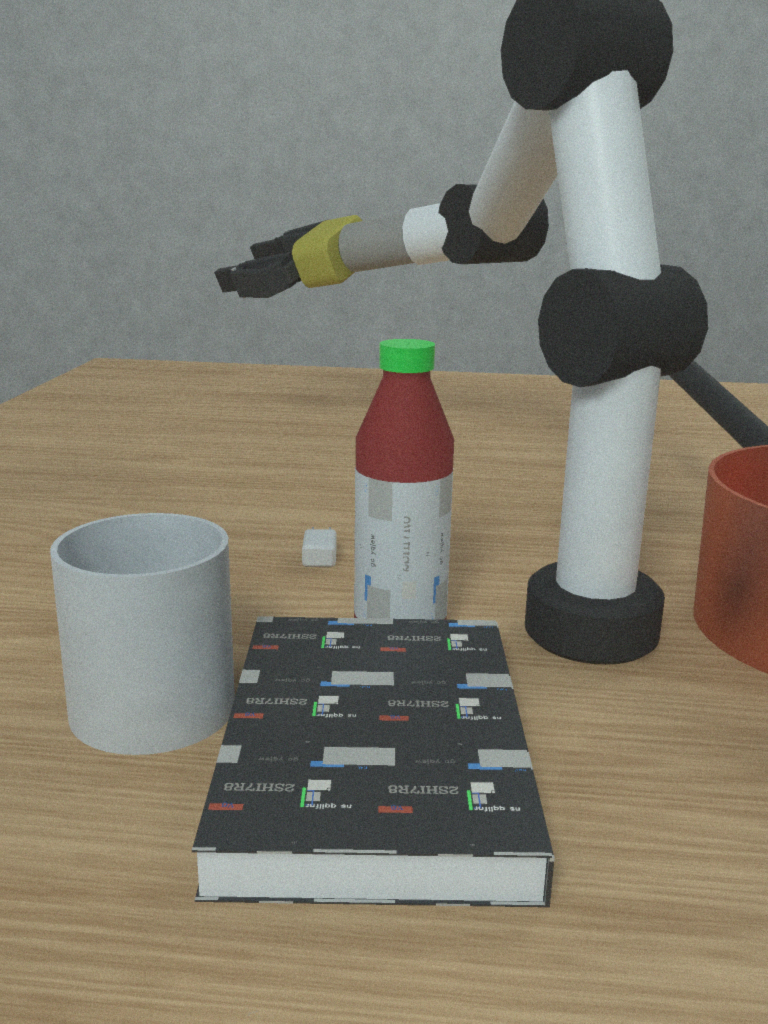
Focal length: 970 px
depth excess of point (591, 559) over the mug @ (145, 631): 10.6 cm
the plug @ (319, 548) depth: 66.7 cm
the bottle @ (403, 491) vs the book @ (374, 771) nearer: the book
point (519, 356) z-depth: 378.7 cm
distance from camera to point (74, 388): 118.3 cm
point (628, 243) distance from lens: 49.4 cm
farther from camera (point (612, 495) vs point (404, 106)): point (404, 106)
